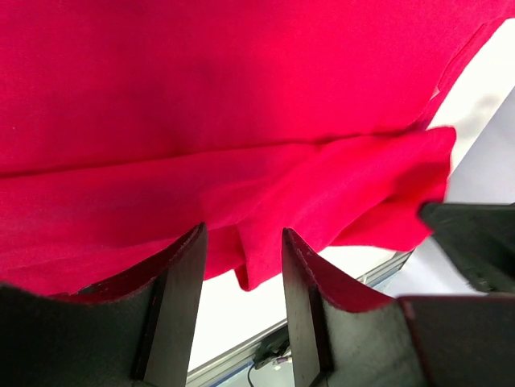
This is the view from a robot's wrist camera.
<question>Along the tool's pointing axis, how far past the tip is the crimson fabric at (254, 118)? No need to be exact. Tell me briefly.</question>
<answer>About 2 in along the axis.</answer>
